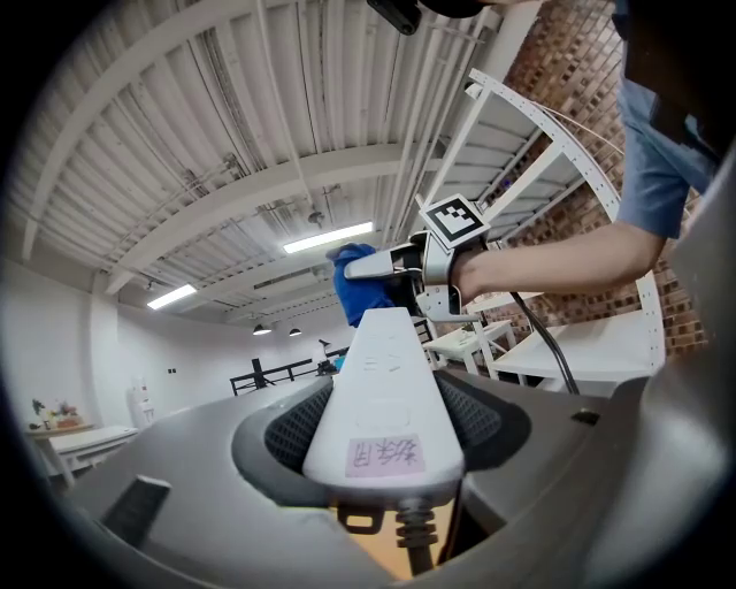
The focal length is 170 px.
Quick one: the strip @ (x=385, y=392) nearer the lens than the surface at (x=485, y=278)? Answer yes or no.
yes
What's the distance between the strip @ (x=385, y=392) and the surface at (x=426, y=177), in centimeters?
Straight line: 257.0 cm.
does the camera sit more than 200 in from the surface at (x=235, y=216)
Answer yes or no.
no
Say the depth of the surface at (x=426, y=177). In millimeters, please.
Around 2026 mm.
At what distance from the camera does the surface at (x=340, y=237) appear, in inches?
Maybe 86.4 in.
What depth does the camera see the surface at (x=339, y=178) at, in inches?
Roughly 61.5 in.
